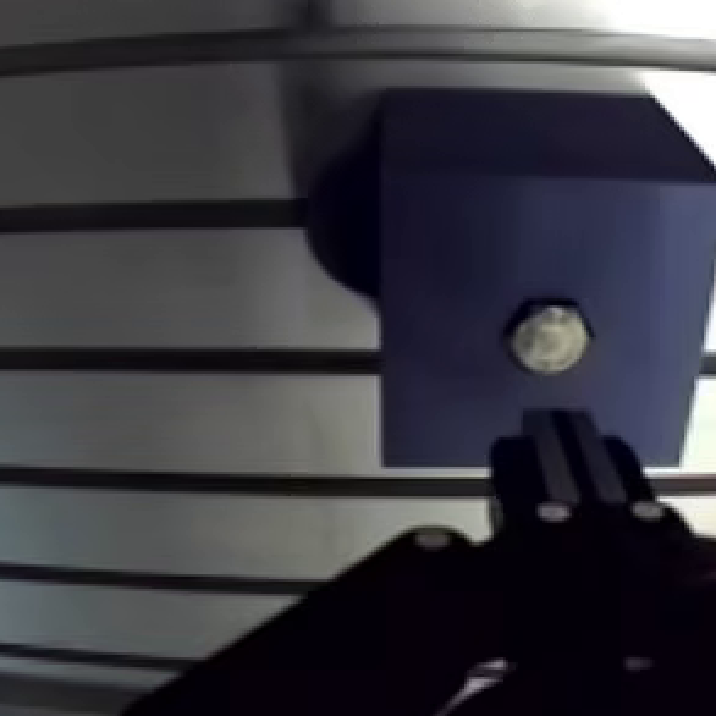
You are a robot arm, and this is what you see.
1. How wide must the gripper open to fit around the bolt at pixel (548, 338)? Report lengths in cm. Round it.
2 cm
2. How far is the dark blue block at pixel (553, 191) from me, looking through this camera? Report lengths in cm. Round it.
19 cm
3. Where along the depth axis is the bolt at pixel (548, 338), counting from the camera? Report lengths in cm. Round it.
20 cm
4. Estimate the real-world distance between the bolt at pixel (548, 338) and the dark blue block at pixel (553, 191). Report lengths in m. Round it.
0.03 m
